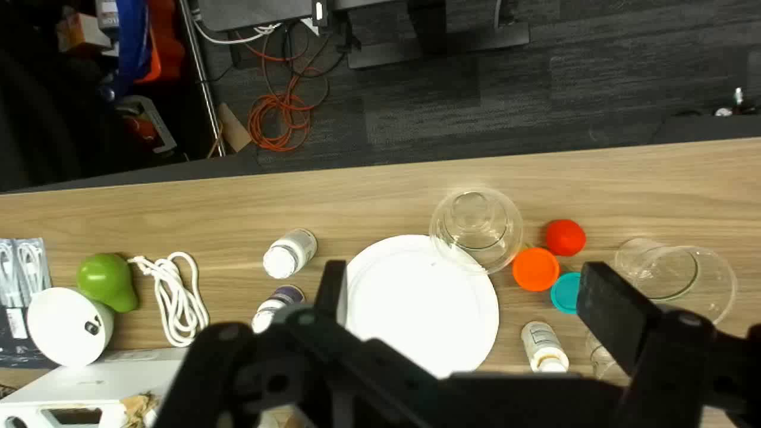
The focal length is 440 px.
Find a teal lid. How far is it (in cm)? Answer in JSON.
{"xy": [563, 292], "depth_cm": 51.0}
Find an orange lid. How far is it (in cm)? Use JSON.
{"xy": [536, 268], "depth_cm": 50.7}
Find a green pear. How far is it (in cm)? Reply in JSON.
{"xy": [106, 280], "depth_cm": 60.1}
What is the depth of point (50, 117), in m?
0.92
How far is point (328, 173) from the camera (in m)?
0.57
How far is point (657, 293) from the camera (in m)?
0.54
